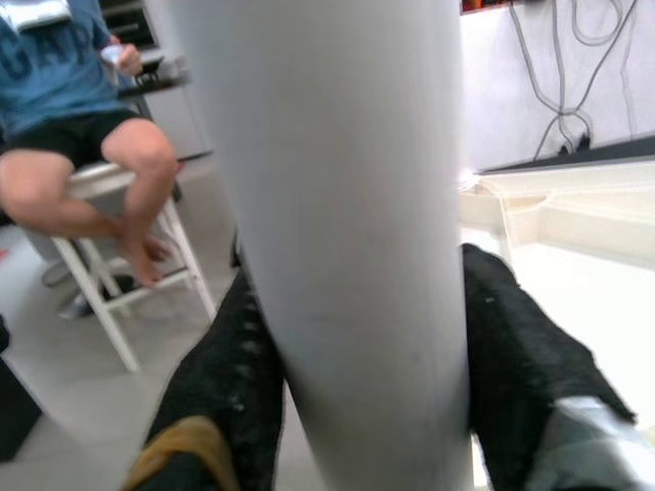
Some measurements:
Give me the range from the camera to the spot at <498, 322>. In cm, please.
6.3 centimetres

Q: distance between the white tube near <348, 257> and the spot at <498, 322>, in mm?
28 millimetres

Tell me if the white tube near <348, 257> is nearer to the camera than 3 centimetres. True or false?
False

